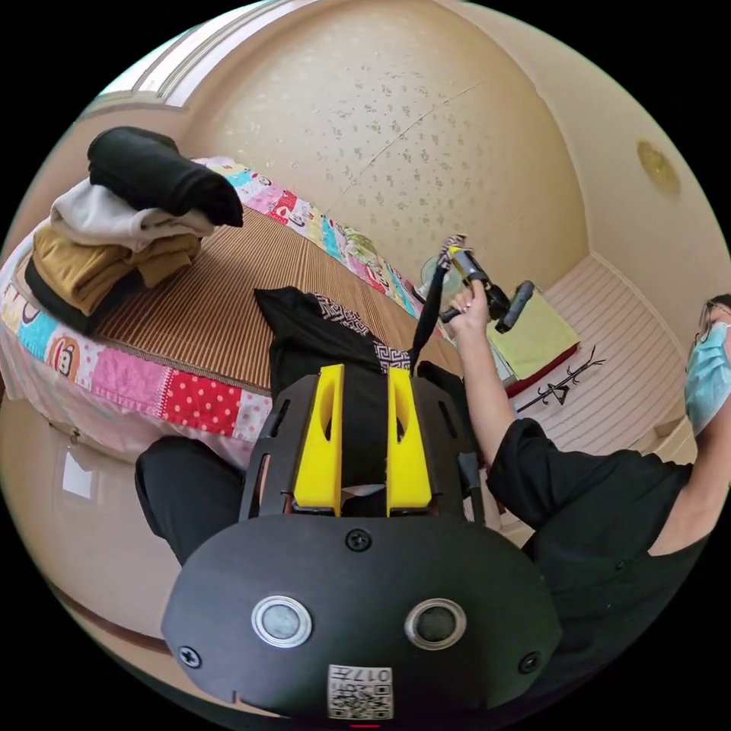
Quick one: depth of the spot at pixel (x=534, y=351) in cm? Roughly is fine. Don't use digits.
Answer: One hundred ninety-four centimetres
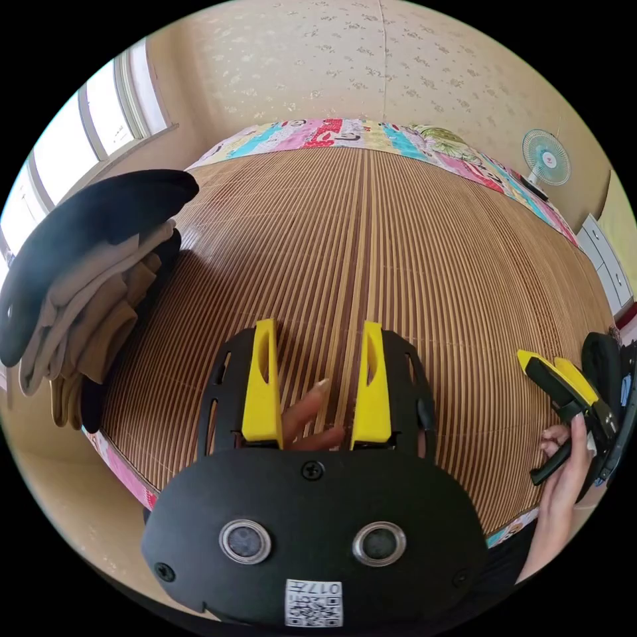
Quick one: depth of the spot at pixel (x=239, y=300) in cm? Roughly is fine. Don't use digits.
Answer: Nineteen centimetres
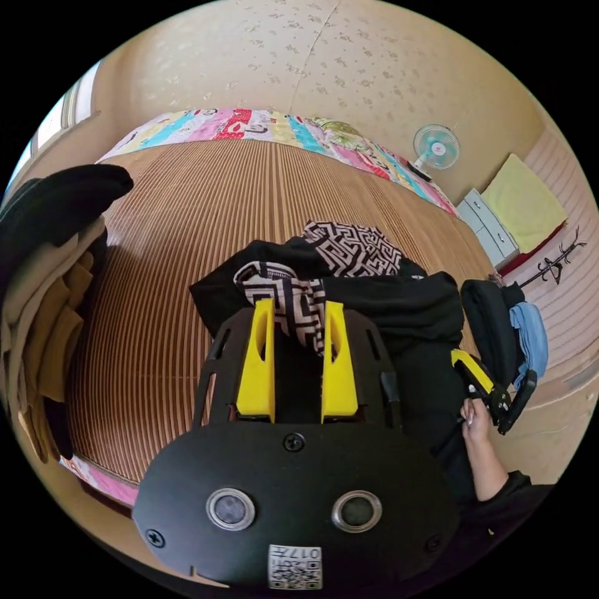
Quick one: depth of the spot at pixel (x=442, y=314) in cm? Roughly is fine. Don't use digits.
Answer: Twenty-five centimetres
